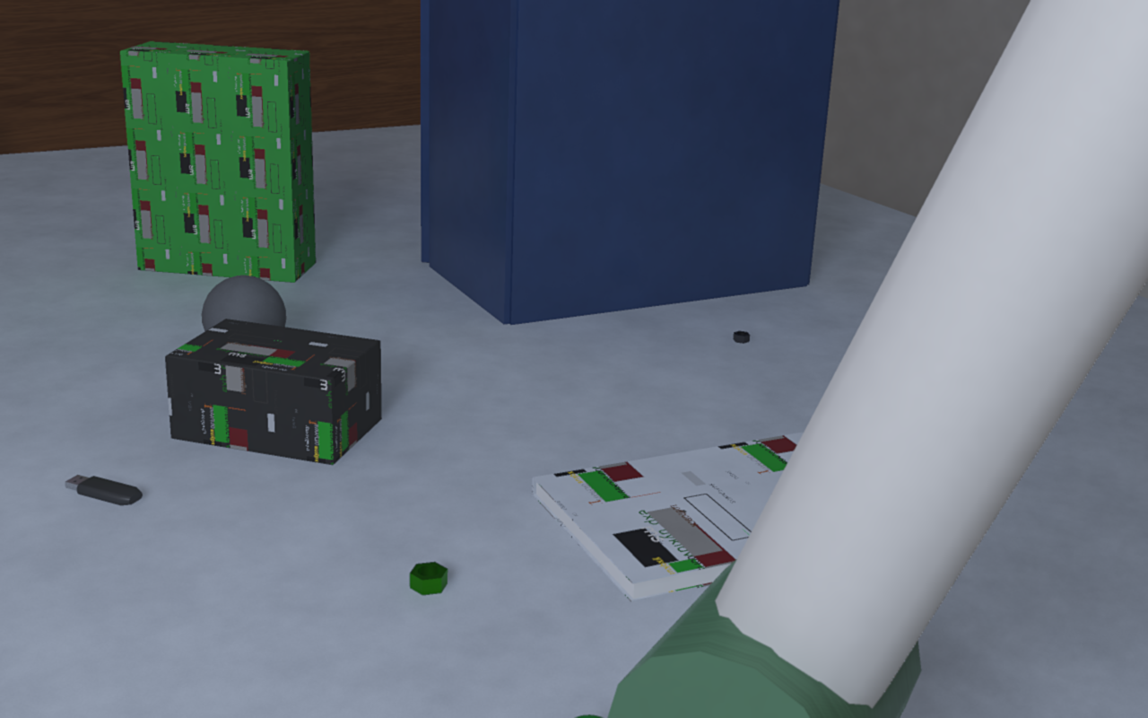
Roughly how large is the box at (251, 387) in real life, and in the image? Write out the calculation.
Actual size: about 15.0 cm
Endpoints: (166, 376), (381, 406)
Size in the image = sqrt((381 - 166)^2 + (406 - 376)^2) = 217 px
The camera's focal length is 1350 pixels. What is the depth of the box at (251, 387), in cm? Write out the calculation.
Depth = focal length * actual size / size in the image = 1350 * 15.0 / 217 = 93.3 cm
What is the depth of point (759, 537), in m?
0.44
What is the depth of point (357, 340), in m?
0.97
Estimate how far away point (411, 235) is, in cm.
144.9
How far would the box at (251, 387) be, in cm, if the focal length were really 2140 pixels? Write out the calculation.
Depth = focal length * actual size / size in the image = 2140 * 15.0 / 217 = 147.9 cm
